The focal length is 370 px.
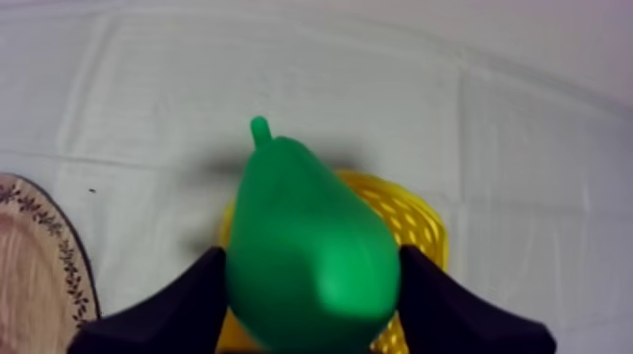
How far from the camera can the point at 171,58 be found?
369 millimetres

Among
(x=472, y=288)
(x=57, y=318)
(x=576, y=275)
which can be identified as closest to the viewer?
(x=57, y=318)

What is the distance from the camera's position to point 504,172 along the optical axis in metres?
0.418

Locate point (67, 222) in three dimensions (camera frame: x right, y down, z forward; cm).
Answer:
(-26.9, 4.6, 30.9)

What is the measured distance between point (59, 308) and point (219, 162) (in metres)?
0.240

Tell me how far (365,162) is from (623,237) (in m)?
0.461

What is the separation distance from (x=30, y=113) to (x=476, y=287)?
0.565m

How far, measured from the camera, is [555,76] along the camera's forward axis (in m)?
0.461

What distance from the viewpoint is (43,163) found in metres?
0.321

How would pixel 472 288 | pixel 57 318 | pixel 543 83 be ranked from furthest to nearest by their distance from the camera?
pixel 543 83 > pixel 472 288 > pixel 57 318

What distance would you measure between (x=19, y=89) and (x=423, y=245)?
1.628 feet

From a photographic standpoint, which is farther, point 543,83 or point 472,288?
point 543,83

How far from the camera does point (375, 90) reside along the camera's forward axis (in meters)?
0.405

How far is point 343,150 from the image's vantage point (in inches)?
15.14

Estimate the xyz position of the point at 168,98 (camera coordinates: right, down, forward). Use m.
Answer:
(-0.170, -0.086, 0.361)

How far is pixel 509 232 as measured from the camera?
40.4 cm

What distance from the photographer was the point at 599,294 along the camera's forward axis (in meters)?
0.420

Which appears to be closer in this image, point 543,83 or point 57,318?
point 57,318

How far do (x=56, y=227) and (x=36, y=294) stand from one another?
0.273 ft

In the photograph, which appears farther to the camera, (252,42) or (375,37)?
(375,37)

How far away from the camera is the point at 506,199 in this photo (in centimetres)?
41.2

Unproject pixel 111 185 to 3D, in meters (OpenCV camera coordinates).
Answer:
(-0.223, 0.008, 0.333)

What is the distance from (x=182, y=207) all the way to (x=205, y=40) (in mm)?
188
